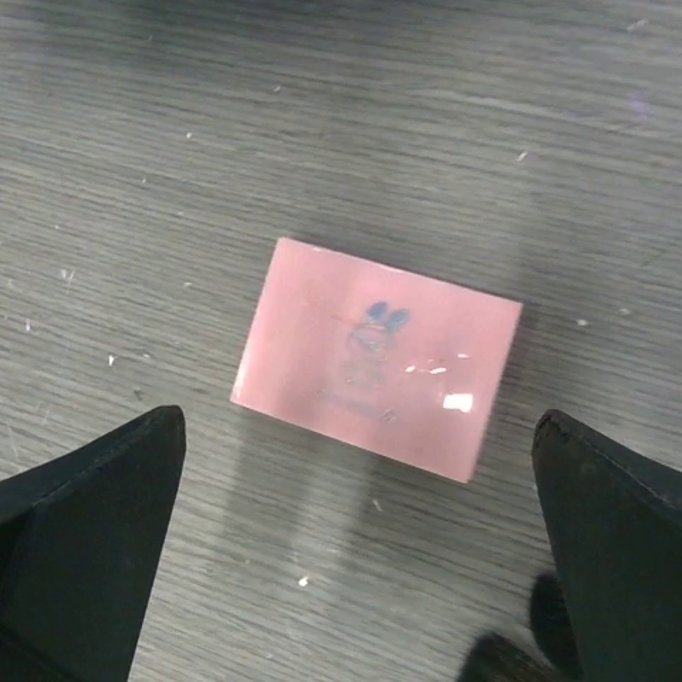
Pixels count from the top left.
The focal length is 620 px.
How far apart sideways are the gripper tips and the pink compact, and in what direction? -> 7 millimeters to the right
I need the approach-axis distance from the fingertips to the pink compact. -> 32 millimeters
